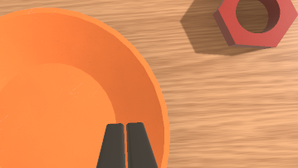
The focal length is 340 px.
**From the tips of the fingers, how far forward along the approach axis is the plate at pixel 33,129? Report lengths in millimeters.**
~106 mm

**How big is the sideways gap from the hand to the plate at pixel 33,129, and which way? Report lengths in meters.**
Left: 0.056 m

